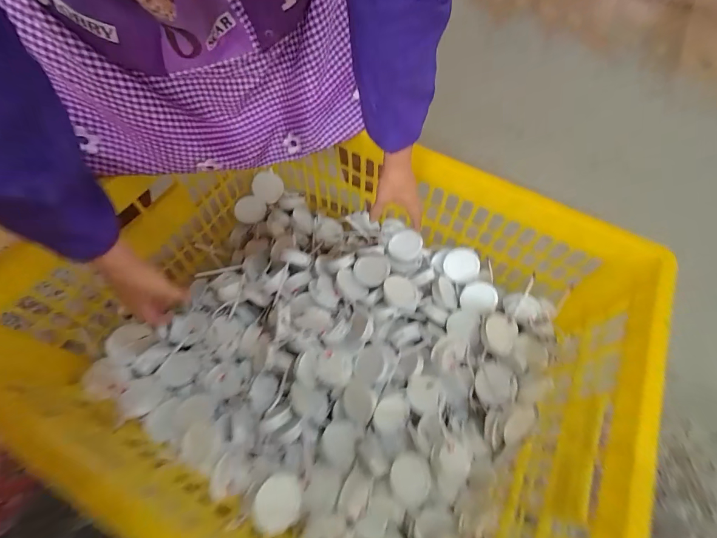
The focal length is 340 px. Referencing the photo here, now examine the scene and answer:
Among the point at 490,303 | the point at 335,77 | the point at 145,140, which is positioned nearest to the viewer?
the point at 145,140

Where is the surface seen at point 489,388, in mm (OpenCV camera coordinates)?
(242, 221, 625)

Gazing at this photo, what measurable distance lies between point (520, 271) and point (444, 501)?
0.44m

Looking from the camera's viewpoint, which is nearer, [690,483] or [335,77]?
[335,77]

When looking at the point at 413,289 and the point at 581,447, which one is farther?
the point at 413,289

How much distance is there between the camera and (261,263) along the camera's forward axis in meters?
0.80

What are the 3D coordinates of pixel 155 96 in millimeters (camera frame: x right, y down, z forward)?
(-272, -232, 474)

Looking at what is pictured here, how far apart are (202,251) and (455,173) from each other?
58.8 cm

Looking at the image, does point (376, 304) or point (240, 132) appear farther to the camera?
point (376, 304)

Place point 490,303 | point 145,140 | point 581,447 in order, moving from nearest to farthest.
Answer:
point 581,447 < point 145,140 < point 490,303

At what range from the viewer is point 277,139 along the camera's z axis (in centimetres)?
62.1

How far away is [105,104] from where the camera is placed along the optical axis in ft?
1.50

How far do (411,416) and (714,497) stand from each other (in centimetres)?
68.8

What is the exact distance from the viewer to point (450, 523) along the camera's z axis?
0.58 m

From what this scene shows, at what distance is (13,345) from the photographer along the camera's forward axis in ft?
1.69

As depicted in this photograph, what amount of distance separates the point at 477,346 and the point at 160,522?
0.55 meters

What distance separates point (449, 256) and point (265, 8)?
0.52 metres

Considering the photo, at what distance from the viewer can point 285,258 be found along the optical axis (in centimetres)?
72.4

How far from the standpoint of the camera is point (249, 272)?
773mm

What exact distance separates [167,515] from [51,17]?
558 millimetres

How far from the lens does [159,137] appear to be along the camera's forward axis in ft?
1.65

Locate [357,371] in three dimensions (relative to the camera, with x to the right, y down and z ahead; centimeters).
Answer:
(0.0, 19.8, 66.1)

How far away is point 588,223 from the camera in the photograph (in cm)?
50.9
